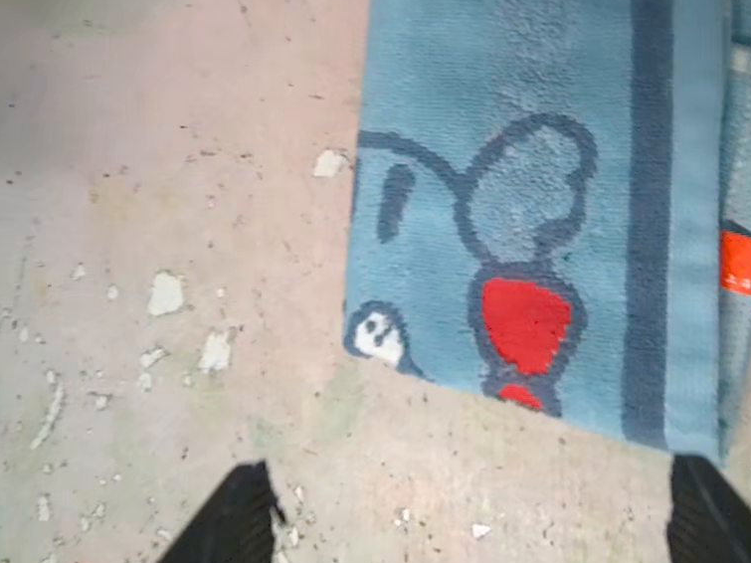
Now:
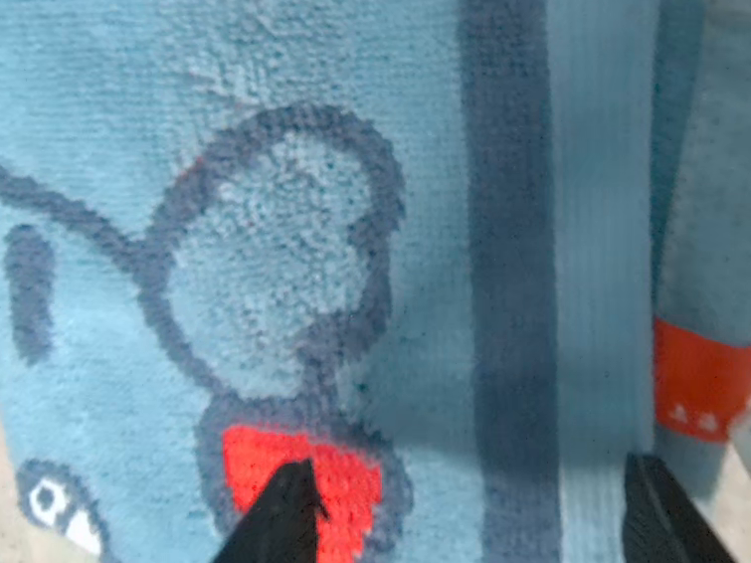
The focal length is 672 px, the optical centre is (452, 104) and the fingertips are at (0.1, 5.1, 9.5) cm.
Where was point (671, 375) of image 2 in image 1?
[728, 258]
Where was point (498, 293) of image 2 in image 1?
[642, 211]
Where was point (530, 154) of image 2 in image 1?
[662, 142]
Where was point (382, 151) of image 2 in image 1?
[588, 138]
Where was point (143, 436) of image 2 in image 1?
[439, 285]
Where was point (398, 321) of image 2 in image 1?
[588, 225]
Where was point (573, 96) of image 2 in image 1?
[684, 116]
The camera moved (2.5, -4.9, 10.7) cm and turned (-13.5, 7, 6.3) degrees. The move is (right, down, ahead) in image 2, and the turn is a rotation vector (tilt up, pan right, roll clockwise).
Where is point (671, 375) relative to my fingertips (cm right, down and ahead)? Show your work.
Match in image 1: (728, 258)
Lens distortion: small
Without the rotation = (728, 258) rotated by (13.5, -7, -6.3) degrees = (637, 69)
Parallax in y = 69 - 375 = -306 px
Pixels from centre = 69 - 104 = -35 px
Depth = (focal length * move down - pixels from centre * move ahead) / parallax = (672 * (-4.9) - (-35) * 10.7) / (-306) = (-3292.8 - (-374.5)) / (-306) = -2918.3 / (-306) = 9.5 cm
Right of the camera ~ 3.1 cm
Down from the camera ~ 3.6 cm
From the fingertips = (right, down, depth) - fingertips = (3.1, 3.6, 9.5) - (0.1, 5.1, 9.5) = (3.0, -1.5, 0.0) cm
Would closing now pinch that exact spot? maybe
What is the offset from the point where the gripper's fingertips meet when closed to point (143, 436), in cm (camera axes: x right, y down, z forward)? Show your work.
Match in image 1: (439, 285)
Lens distortion: small
Without the rotation = (439, 285) rotated by (13.5, -7, -6.3) degrees = (369, 128)
Parallax in y = 128 - 436 = -308 px
Pixels from centre = 128 - 104 = 24 px
Depth = (focal length * move down - pixels from centre * move ahead) / parallax = (672 * (-4.9) - 24 * 10.7) / (-308) = (-3292.8 - 256.8) / (-308) = -3549.6 / (-308) = 11.5 cm
Right of the camera ~ -5.3 cm
Down from the camera ~ 5.3 cm
From the fingertips = (right, down, depth) - fingertips = (-5.3, 5.3, 11.5) - (0.1, 5.1, 9.5) = (-5.4, 0.2, 2.0) cm
Would closing now pinch that exact spot? no
